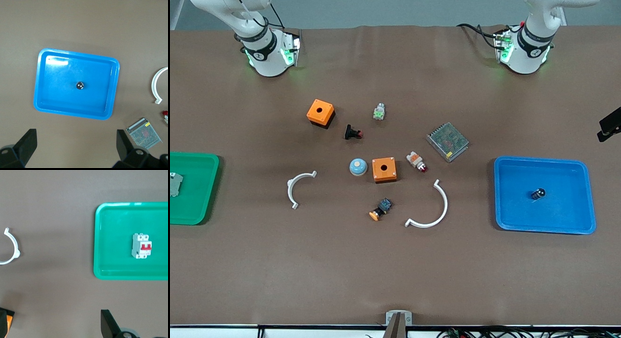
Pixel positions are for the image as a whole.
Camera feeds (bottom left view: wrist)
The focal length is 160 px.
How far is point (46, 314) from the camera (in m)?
0.65
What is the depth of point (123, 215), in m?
0.54
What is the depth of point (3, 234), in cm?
57.2
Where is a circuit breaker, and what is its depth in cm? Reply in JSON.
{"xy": [141, 246], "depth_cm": 49.1}
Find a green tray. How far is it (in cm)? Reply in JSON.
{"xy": [104, 238], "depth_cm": 55.8}
